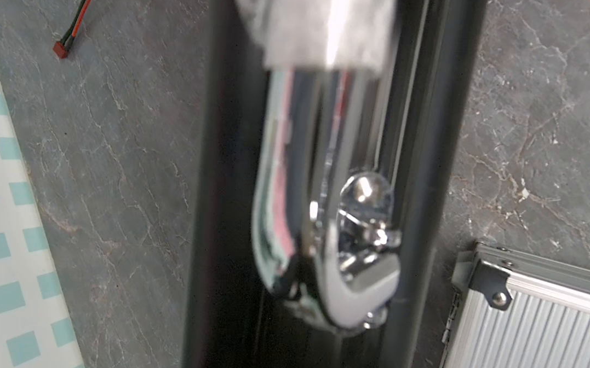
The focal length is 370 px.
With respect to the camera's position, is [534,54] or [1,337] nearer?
[534,54]

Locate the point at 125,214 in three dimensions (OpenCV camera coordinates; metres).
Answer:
(-0.179, 0.031, 0.381)

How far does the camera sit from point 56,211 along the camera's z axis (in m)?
0.432

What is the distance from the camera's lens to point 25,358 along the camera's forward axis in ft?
1.354

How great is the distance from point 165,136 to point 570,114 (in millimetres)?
313

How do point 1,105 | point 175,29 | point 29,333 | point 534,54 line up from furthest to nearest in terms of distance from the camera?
point 1,105, point 29,333, point 175,29, point 534,54

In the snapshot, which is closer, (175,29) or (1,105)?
(175,29)

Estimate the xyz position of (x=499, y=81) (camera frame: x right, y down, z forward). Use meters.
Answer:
(0.126, -0.058, 0.236)

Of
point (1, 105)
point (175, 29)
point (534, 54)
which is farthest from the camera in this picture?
point (1, 105)

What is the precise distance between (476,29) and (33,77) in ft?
1.677

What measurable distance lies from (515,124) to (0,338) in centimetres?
54.2

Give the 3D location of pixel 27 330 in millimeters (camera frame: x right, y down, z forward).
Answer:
(-325, 168, 425)

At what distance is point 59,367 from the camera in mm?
439

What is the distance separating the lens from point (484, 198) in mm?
241

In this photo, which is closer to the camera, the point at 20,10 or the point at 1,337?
the point at 1,337

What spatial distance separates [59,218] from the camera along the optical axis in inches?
16.96

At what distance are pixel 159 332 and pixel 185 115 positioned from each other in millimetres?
210

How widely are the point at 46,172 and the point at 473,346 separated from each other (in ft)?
1.552

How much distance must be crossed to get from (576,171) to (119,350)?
44.3 centimetres

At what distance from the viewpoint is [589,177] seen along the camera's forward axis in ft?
0.717

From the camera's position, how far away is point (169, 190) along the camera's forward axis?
354 millimetres

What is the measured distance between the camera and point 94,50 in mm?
390

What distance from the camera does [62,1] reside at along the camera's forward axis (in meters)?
0.408
